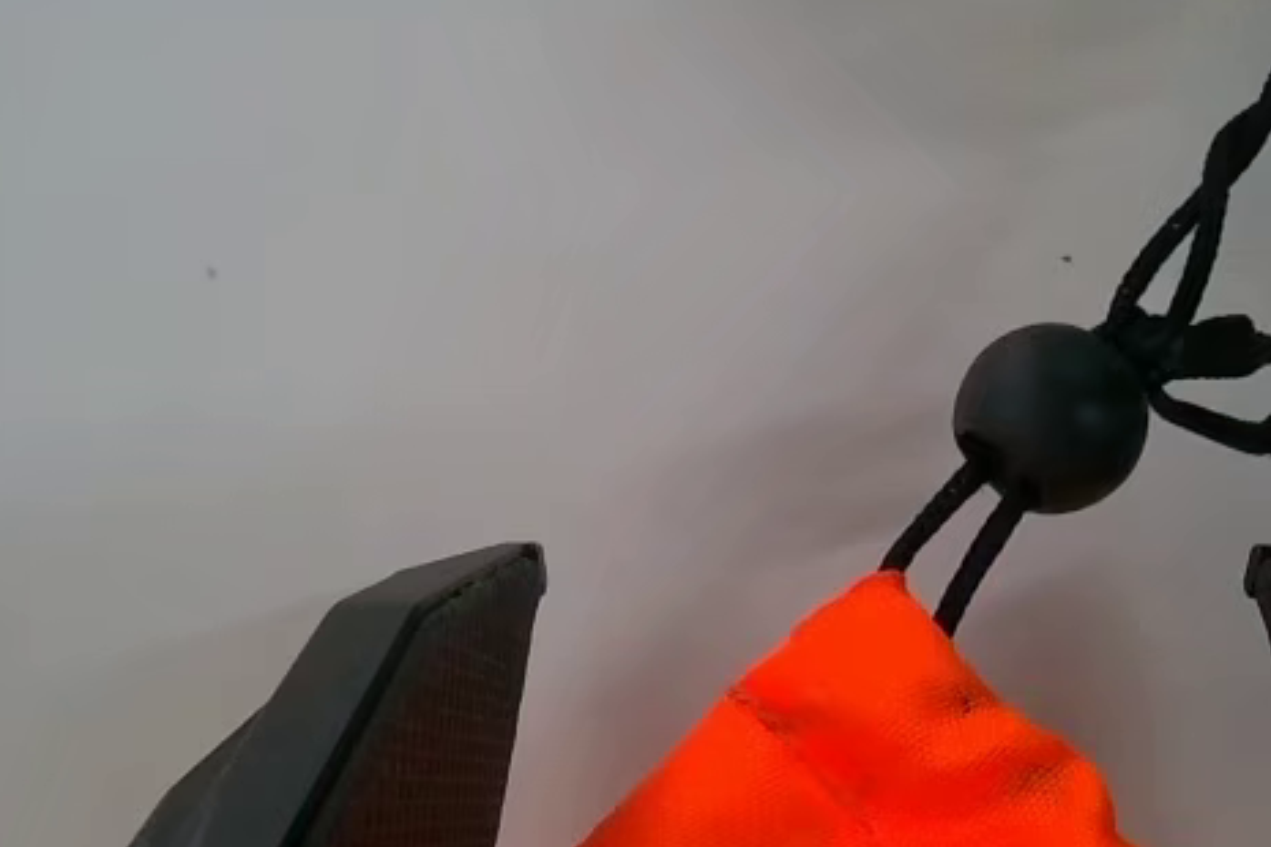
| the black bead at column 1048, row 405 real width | 18 millimetres. |
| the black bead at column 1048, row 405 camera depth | 98 millimetres. |
